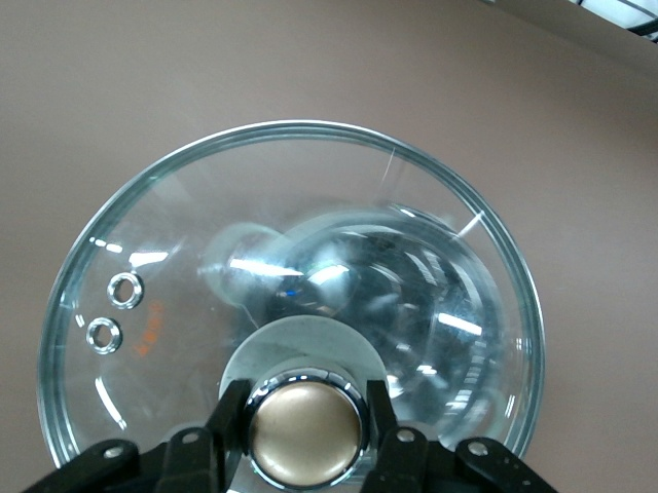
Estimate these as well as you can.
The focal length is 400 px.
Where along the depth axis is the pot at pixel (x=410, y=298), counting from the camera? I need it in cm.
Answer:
I'd say 21.6 centimetres.
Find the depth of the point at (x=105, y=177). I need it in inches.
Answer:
I'd estimate 16.2 inches.
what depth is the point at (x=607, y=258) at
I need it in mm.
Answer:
Roughly 506 millimetres from the viewpoint.
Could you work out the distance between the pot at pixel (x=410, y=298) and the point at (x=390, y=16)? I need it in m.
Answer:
approx 0.363 metres
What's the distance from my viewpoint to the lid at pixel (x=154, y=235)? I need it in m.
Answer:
I'd say 0.204 metres.
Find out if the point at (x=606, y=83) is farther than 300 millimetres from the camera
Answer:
yes
